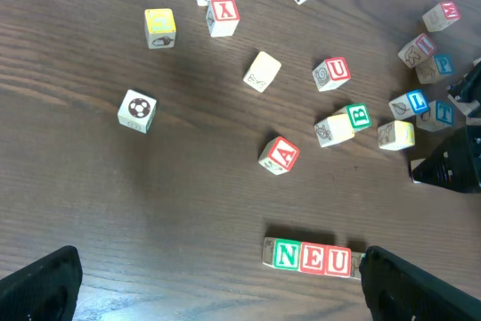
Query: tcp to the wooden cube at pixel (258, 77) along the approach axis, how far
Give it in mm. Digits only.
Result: 277
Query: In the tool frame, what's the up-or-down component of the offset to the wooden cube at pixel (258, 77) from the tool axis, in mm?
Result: 11 up
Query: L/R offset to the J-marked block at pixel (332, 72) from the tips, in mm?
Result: 141 right
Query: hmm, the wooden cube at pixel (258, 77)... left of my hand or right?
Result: right
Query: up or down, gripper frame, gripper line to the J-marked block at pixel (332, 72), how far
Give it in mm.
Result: 14 up
